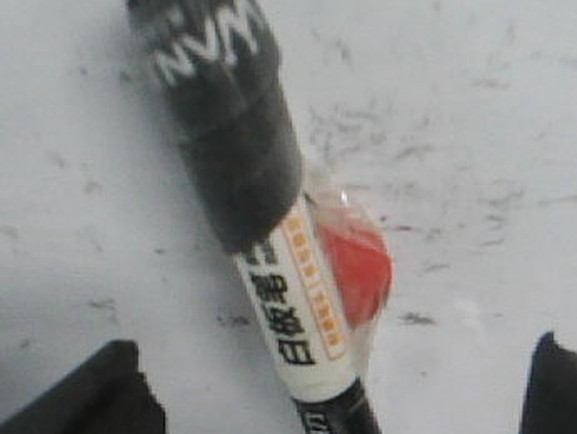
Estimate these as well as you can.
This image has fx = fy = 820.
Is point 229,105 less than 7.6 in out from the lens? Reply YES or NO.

YES

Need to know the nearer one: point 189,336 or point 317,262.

Point 317,262

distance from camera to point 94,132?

6.2 in

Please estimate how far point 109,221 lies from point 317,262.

1.9 in

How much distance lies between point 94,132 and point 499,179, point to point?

3.1 in

